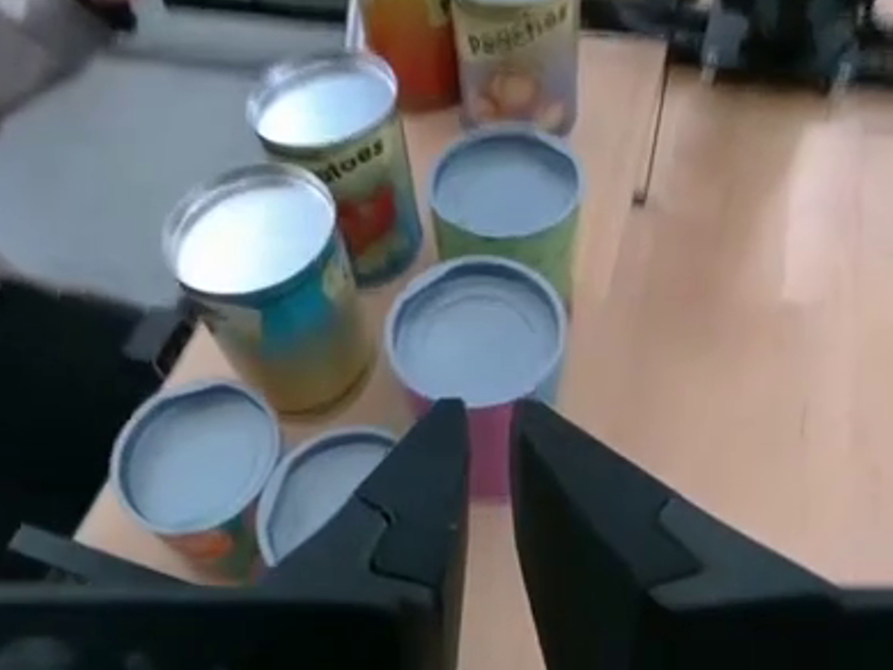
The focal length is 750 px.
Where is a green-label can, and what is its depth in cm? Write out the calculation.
Pixel: (508, 182)
Edge pixels: (431, 200), (577, 218)
Span in the image = √((577 − 431)² + (218 − 200)²) = 147 px
True span ≈ 5.9 cm
Depth = focal length × true span / span in the image = 750 × 5.9 / 147 = 30.1 cm
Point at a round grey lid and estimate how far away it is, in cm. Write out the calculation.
Pixel: (198, 446)
Edge pixels: (134, 515), (254, 395)
Span in the image = √((254 − 134)² + (515 − 395)²) = 170 px
True span ≈ 6.0 cm
Depth = focal length × true span / span in the image = 750 × 6.0 / 170 = 26.5 cm
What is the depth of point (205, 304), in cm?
27.5
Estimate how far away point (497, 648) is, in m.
0.28
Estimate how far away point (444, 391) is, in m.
0.25
